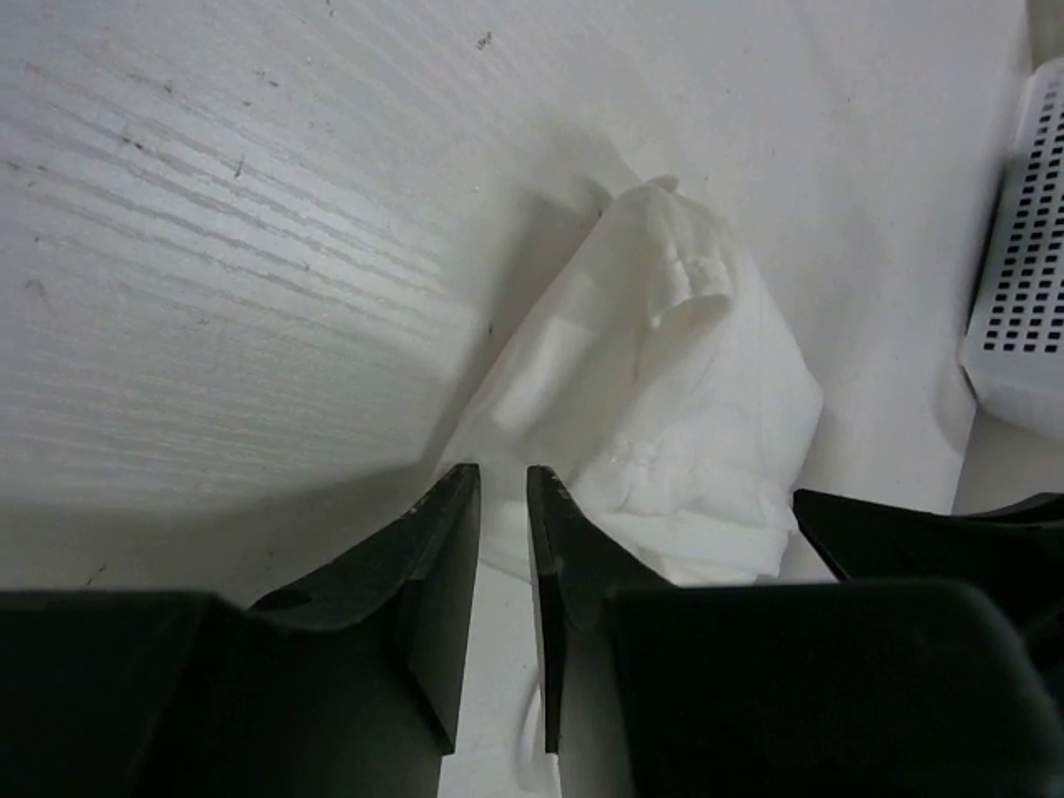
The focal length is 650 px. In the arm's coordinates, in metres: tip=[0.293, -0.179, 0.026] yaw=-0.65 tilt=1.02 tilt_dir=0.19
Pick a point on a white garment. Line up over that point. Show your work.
White garment: pixel (655, 381)
Going straight down, the gripper lands at: (490, 478)
Gap right in the picture ≈ 0.026 m
Gap up in the picture ≈ 0.022 m
Picture right, in the arm's axes = (cos(yaw), sin(yaw)) = (cos(-0.65), sin(-0.65)) = (0.796, -0.605)
Picture up, in the arm's axes = (-sin(yaw), cos(yaw)) = (0.605, 0.796)
Move = gap right × picture right + gap up × picture up = 0.026 × (0.796, -0.605) + 0.022 × (0.605, 0.796) = (0.034, 0.002) m
Target = tip + move = (0.293, -0.179) + (0.034, 0.002) = (0.327, -0.177) m
Length of the move = √(0.034² + 0.002²) = 0.034 m
Lined up already (within 0.02 m)? 0.034 ≥ 0.02, so no
